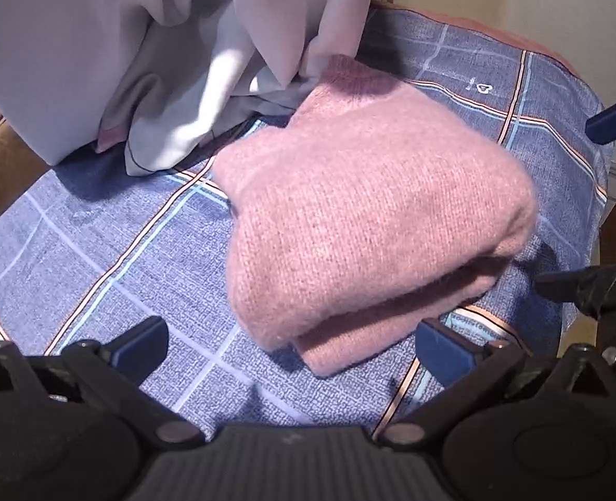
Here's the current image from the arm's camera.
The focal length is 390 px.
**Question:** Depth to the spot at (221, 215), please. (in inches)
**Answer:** 16

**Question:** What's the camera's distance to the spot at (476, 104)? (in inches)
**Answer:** 20

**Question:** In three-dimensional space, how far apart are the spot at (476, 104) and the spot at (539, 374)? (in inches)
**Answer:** 21

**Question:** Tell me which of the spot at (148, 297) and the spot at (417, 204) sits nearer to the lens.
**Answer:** spot at (417, 204)

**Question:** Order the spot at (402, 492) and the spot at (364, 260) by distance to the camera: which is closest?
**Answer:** spot at (402, 492)

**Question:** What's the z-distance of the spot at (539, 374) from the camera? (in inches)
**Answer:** 3

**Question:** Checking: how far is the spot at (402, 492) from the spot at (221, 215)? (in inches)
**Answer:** 15

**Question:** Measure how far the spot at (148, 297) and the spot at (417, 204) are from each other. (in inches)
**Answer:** 11

